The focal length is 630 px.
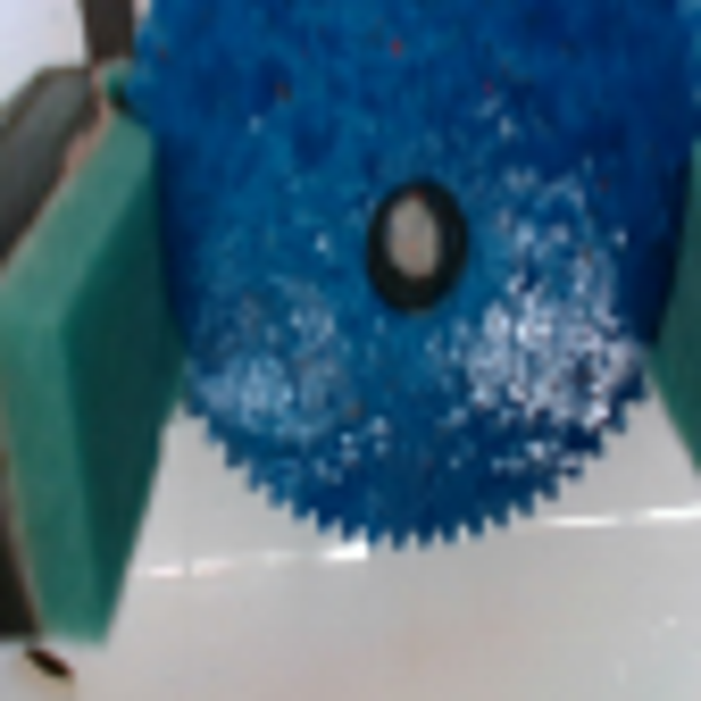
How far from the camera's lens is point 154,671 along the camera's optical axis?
29.1 cm

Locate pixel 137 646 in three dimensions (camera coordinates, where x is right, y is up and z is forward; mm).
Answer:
(-108, -147, 286)

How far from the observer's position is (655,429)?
9.80 inches

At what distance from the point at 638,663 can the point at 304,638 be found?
177 mm

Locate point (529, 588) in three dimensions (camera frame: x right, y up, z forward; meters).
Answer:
(0.082, -0.111, 0.278)

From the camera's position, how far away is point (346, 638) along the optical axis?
0.287 metres

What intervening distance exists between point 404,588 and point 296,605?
0.167ft

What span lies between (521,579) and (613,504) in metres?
0.055

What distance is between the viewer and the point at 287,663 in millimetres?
291

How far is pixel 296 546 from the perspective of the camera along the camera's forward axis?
0.876 feet

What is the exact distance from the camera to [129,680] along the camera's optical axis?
0.952ft

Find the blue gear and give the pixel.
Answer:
(388, 287)

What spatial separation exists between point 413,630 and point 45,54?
0.311m

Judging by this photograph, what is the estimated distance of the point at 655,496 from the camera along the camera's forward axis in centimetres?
26.0

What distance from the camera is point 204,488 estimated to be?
0.255m
